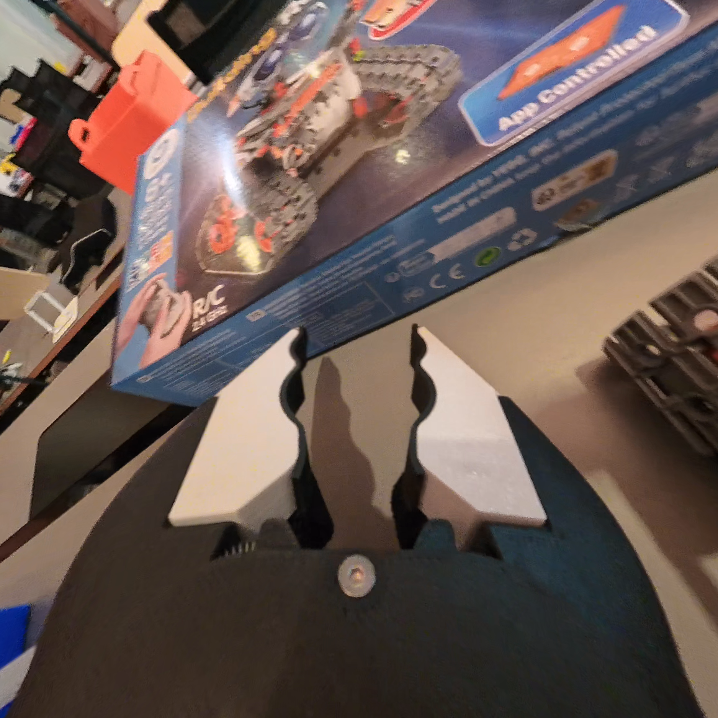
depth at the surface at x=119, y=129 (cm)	106.4
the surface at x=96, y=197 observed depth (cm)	158.9
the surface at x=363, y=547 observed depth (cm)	14.2
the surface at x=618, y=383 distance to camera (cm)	11.4
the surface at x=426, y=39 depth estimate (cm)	12.6
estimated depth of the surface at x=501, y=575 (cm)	4.9
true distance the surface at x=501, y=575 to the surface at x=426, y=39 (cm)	18.1
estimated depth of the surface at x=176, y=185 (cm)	21.3
